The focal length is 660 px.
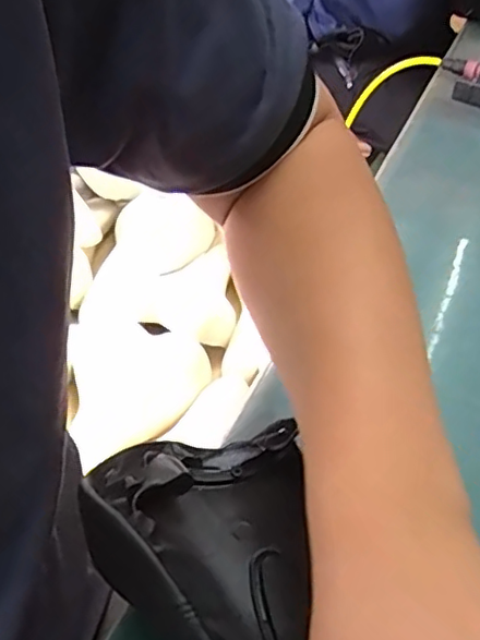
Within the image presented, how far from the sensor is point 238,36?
10.39 inches

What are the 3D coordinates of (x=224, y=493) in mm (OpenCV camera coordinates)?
(-8, 90, 342)

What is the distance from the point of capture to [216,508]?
0.34 metres

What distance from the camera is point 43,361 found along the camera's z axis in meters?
0.26

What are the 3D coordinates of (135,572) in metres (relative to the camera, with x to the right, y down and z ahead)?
(-0.043, 0.105, 0.277)

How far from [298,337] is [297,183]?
0.236 feet

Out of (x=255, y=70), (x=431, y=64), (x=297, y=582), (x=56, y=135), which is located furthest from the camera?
(x=431, y=64)

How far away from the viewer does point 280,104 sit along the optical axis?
29.1cm

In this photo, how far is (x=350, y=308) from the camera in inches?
10.84

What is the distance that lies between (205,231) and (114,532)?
75.6cm

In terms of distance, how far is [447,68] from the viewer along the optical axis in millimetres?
959

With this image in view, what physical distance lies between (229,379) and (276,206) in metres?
0.55

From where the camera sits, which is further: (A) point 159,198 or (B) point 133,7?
(A) point 159,198

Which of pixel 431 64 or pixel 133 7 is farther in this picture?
pixel 431 64

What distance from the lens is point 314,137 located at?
0.32m

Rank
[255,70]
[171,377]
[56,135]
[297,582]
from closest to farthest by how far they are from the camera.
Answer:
[56,135]
[255,70]
[297,582]
[171,377]

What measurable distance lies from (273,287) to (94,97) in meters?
0.12

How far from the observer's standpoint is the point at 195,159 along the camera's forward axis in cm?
27.6

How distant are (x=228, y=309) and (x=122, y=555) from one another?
641mm

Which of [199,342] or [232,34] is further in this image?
[199,342]

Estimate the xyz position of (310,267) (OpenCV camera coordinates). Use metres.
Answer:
(0.032, -0.023, 0.293)

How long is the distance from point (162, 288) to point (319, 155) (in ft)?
2.01

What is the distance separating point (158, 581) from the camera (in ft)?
0.87
